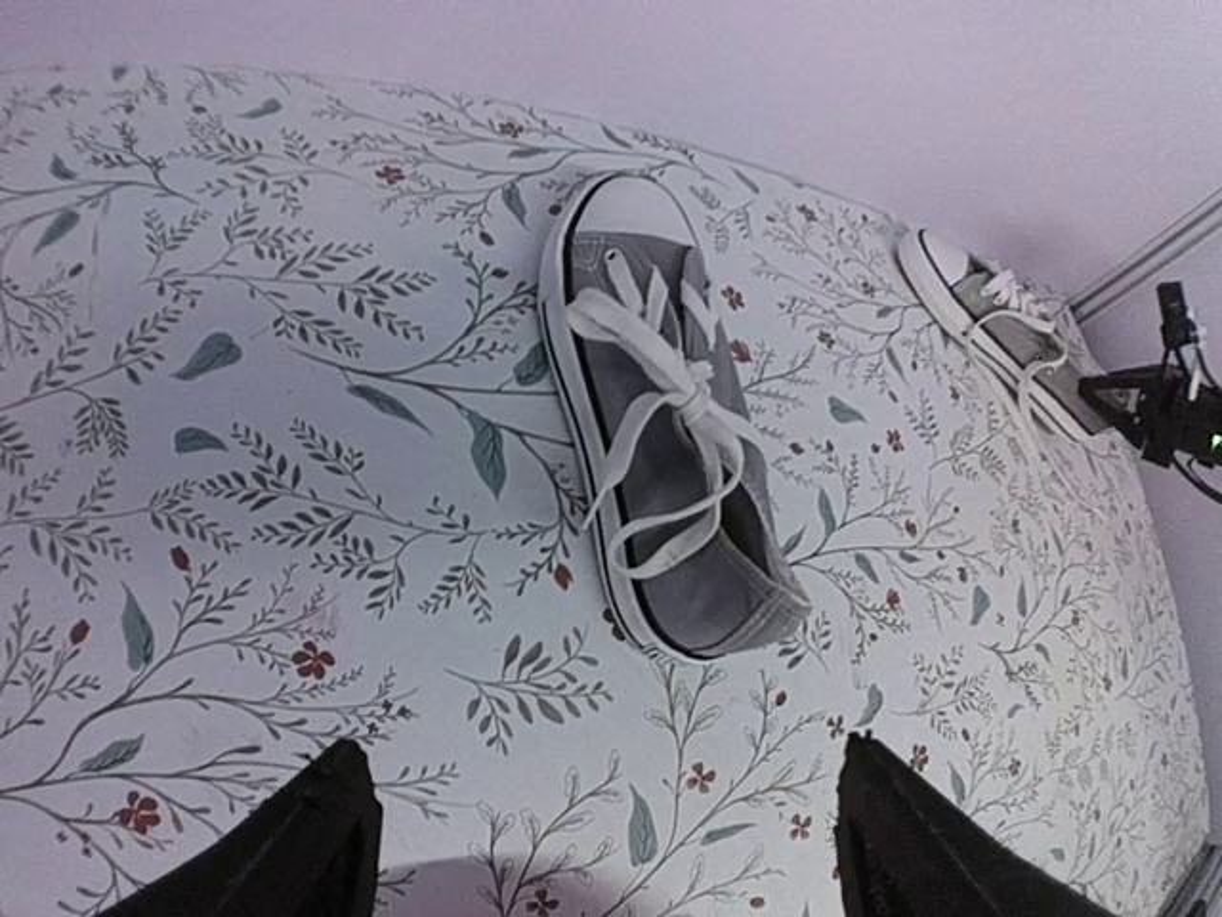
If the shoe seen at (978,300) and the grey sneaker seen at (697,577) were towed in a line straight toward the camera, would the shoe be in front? No
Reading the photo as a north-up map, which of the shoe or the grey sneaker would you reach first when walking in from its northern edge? The shoe
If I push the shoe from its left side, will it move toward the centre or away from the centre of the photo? Away from the centre
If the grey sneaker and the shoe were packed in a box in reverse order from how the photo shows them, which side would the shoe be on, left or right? Left
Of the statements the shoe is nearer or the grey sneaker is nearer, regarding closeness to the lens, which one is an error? The shoe is nearer
